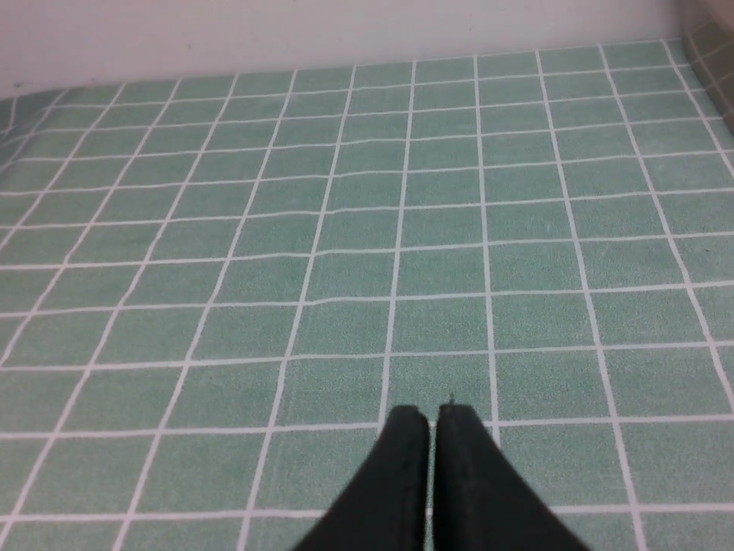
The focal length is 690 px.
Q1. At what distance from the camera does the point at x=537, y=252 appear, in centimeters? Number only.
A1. 36.1

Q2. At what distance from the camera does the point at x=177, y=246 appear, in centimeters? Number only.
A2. 40.4

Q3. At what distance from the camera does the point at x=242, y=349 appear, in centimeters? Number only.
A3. 33.4

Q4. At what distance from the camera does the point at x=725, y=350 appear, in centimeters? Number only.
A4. 29.5

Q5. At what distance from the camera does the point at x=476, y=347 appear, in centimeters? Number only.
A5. 31.6

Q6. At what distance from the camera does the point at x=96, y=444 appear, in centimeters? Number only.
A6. 30.2

